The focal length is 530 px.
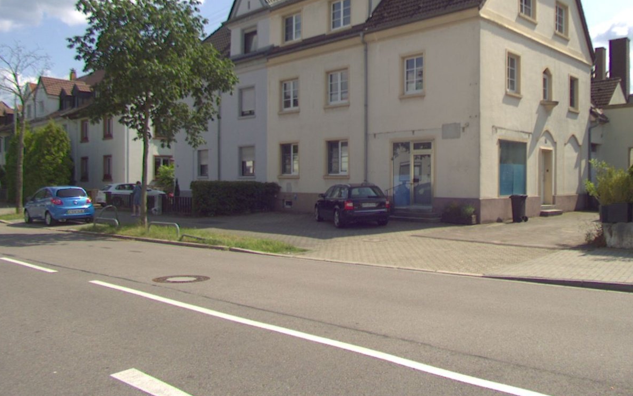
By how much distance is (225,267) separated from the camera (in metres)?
10.2

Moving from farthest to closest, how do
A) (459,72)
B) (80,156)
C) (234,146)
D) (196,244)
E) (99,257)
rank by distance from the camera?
(80,156)
(234,146)
(459,72)
(196,244)
(99,257)

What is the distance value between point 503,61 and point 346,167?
768 cm

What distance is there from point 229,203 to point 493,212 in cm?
1160

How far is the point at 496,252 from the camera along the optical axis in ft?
38.9

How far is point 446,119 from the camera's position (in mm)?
18489

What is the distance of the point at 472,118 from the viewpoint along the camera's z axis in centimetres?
1767

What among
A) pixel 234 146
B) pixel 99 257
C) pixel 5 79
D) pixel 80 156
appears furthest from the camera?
pixel 80 156

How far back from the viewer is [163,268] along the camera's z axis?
9974 millimetres

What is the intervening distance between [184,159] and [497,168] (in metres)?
20.0

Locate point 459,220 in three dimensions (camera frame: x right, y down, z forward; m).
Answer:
(4.84, 0.74, 17.57)

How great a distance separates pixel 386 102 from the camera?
67.3ft

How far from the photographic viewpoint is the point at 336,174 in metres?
23.0

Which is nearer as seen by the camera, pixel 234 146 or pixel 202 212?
pixel 202 212

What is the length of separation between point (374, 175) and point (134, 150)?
2370cm

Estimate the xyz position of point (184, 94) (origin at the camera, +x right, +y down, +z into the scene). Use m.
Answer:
(-4.54, -3.51, 18.84)

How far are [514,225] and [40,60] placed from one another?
851 inches

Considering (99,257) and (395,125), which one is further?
(395,125)

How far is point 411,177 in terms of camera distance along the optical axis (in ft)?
64.6

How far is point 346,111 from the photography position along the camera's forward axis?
2220cm

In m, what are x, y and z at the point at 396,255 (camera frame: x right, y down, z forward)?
(1.80, 1.25, 11.78)

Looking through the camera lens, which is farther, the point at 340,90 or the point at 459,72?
the point at 340,90

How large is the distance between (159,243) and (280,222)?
628 cm
